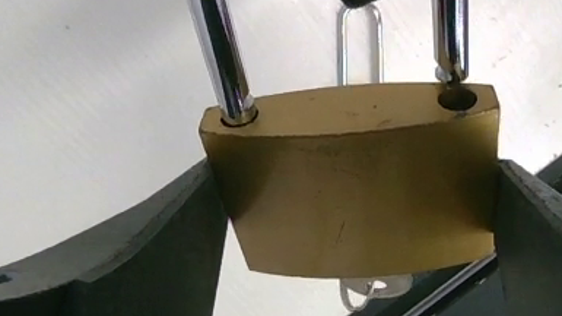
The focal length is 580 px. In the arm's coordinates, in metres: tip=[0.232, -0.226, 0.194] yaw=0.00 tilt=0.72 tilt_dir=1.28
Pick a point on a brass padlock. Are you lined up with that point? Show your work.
Brass padlock: pixel (353, 182)
Going straight down, the gripper lands at: (361, 170)
Error right in the image ≈ -0.007 m
Error up in the image ≈ 0.005 m, ignoring height (the point only appears below the landing spot because of the viewpoint)
Image right, in the arm's axes = (cos(yaw), sin(yaw)) = (cos(0.00), sin(0.00)) = (1.000, 0.000)
Image up, in the arm's axes = (-sin(yaw), cos(yaw)) = (0.000, 1.000)
Move = error right × image right + error up × image up = -0.007 × (1.000, 0.000) + 0.005 × (0.000, 1.000) = (-0.007, 0.005) m
New position = tip + move = (0.232, -0.226) + (-0.007, 0.005) = (0.225, -0.221) m
Distance to move = √((-0.007)² + 0.005²) = 0.009 m
Lined up (within 0.02 m)? 0.009 < 0.02, so yes
